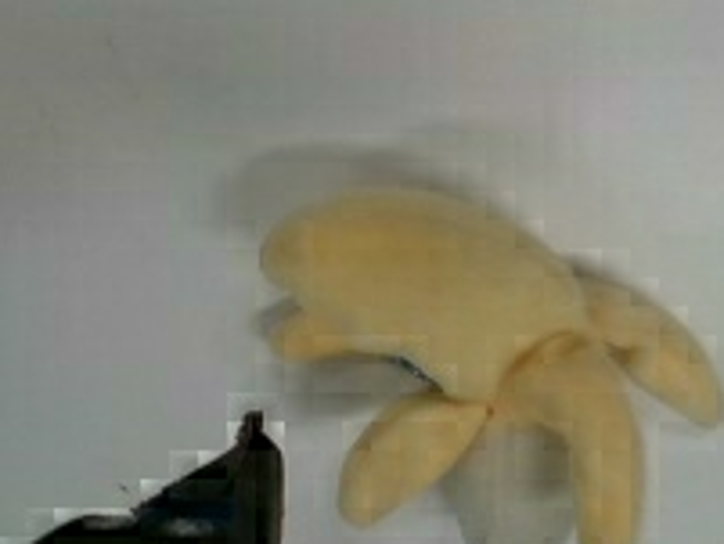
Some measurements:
the depth at the pale yellow banana near (491,347), in mm? Answer in a sentence. Answer: The estimated depth of the pale yellow banana near (491,347) from the camera is 259 mm.
What is the depth value of the spot at (405,534), in mm? Tell me briefly. Answer: The depth of the spot at (405,534) is 283 mm.
which is nearer, the spot at (239,516) or the spot at (488,470)
Answer in a sentence. Answer: Looking at the spot at (239,516) and the spot at (488,470), what sits nearer the lens is the spot at (239,516).
Determine whether the spot at (228,513) or the spot at (542,300) is closer to the camera. Answer in a sentence. Answer: When the spot at (228,513) and the spot at (542,300) are compared by distance to the camera, the closer is the spot at (228,513).
